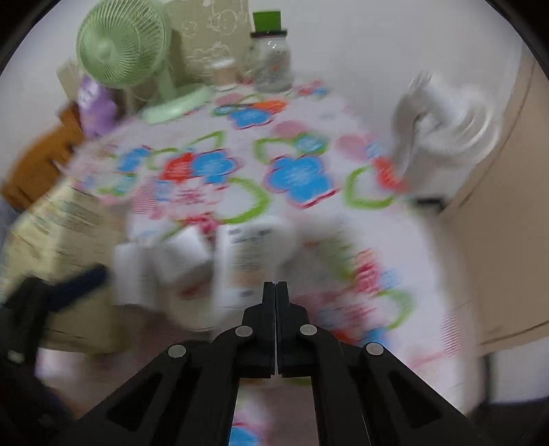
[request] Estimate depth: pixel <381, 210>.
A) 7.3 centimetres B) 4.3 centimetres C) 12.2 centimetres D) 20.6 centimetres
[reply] D
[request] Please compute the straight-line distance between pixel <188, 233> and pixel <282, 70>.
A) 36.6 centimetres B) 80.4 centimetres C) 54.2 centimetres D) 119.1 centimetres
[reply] A
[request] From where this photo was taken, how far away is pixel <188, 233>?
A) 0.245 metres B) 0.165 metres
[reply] B
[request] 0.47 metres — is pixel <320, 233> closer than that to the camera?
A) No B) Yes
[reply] B
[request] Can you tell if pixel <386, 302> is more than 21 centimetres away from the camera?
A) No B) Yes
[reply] A
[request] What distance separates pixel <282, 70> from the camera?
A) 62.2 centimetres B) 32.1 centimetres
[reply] B
